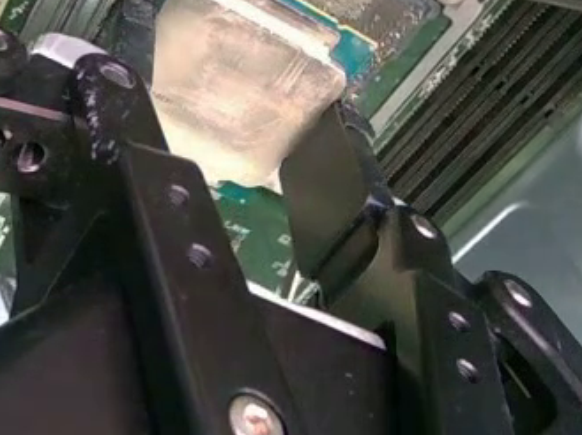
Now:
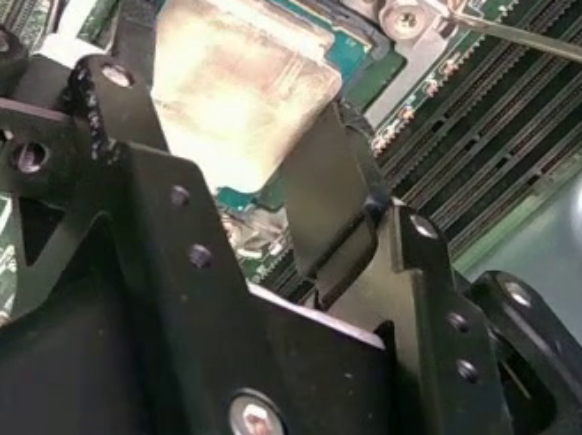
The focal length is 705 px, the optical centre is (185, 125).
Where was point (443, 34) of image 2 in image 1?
[479, 0]
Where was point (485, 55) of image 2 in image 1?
[513, 13]
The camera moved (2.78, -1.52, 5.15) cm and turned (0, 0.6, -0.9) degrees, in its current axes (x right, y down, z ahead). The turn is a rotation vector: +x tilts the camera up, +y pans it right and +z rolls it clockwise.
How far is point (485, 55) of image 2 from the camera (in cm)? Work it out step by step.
In image 1: (513, 13)
Lens distortion: small
Without the rotation = (513, 13) rotated by (0, -0.6, 0.9) degrees = (506, 19)
Shift in y = 19 - 55 = -36 px
Pixels from centre = 19 - 125 = -106 px
Depth = (focal length * move down - pixels from centre * move ahead) / shift = (705 * (-1.52) - (-106) * 5.15) / (-36) = (-1071.6 - (-545.9)) / (-36) = -525.7 / (-36) = 14.6 cm
